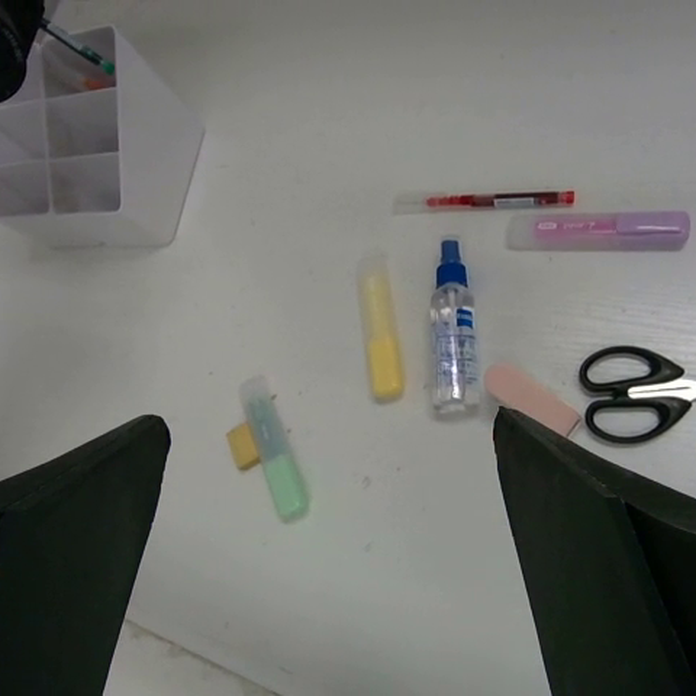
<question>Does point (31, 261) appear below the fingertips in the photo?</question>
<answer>no</answer>
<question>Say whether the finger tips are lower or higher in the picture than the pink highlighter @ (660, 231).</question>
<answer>lower</answer>
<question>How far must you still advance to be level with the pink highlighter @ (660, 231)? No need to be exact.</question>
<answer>around 224mm</answer>
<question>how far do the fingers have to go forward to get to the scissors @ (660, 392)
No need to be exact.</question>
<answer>around 129mm</answer>
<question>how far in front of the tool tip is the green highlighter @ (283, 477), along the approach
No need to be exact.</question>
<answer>around 125mm</answer>
